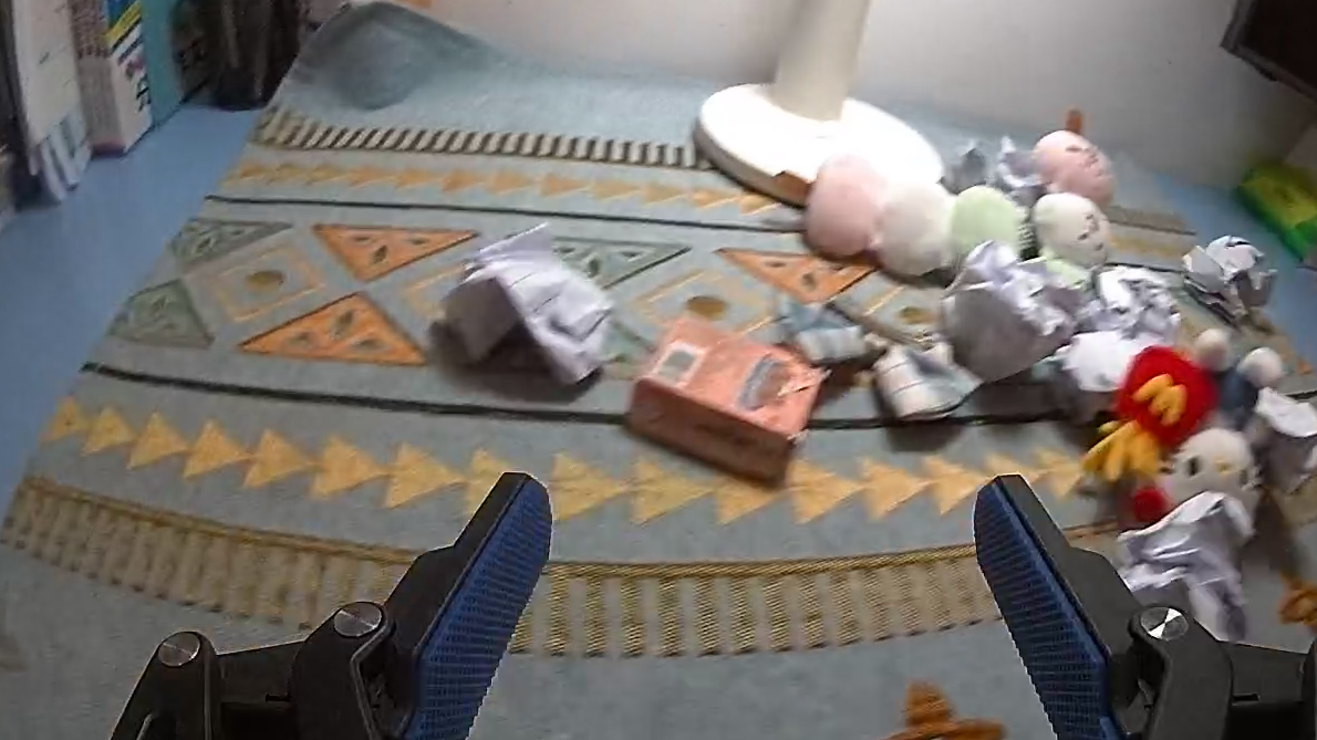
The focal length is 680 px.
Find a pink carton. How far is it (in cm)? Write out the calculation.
Pixel: (726, 395)
Edge pixels: (642, 365), (805, 429)
Span in the image = √((805 - 642)² + (429 - 365)²) = 175 px
Real span ≈ 5.8 cm
Distance = focal length · real span / span in the image = 680 · 5.8 / 175 = 22.5 cm
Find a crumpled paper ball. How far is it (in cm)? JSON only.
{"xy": [527, 306], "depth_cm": 22.1}
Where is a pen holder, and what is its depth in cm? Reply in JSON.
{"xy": [250, 30], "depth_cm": 33.0}
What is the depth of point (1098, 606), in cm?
7.4
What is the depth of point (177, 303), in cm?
21.4
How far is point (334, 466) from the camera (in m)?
0.18
